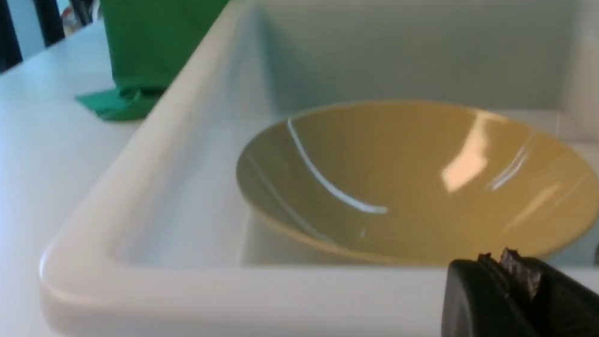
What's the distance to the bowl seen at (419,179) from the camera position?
42.6cm.
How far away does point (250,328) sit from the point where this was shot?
14.8cm.
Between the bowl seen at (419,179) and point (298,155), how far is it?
10.0cm.
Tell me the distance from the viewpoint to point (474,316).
9.7cm.
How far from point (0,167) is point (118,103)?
18.0cm.
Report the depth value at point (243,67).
46.8cm.
